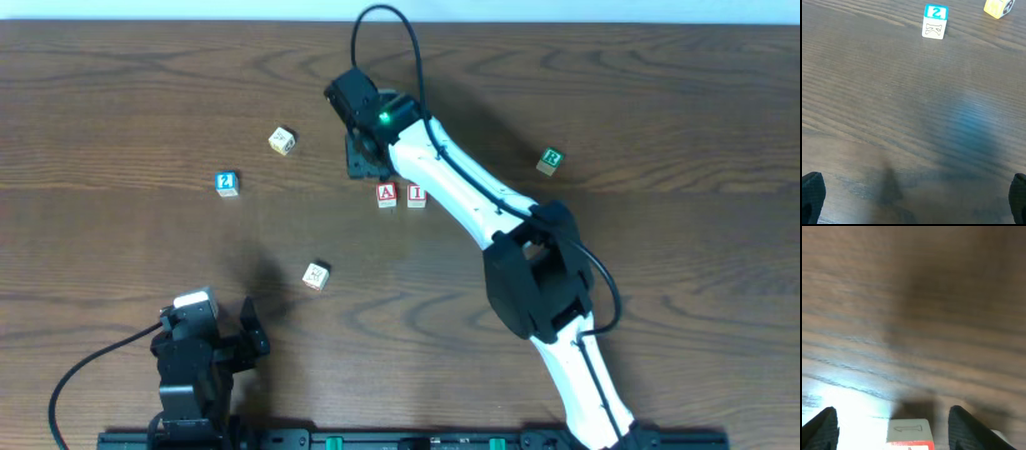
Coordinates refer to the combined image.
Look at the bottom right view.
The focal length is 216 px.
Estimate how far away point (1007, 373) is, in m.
0.153
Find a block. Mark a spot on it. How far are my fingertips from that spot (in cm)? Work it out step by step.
Where the fingertips would meet: pixel (889, 423), depth ~ 9.5 cm
Block: pixel (910, 443), depth ~ 13.1 cm
Forward = object depth - fingertip depth = 13.1 - 9.5 = 3.6 cm
Right of the fingertips ~ 1.3 cm
Down from the fingertips ~ 2.6 cm
Total distance = sqrt(forward**2 + right**2 + down**2) = sqrt(3.6**2 + 1.3**2 + 2.6**2) = 4.6 cm
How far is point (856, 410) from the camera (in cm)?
16.2
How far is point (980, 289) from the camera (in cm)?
14.8
